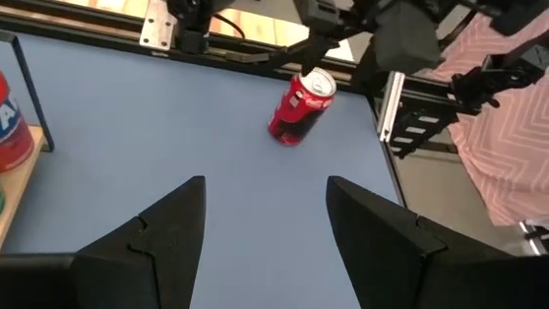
(1) Quick check: width of the red Coca-Cola can seen at (309, 93)? Reply in plain English.
Solution: It measures about 59 mm.
(2) Determine the length of the red Coca-Cola can seen at (309, 93). Reply in plain English.
Solution: Approximately 129 mm.
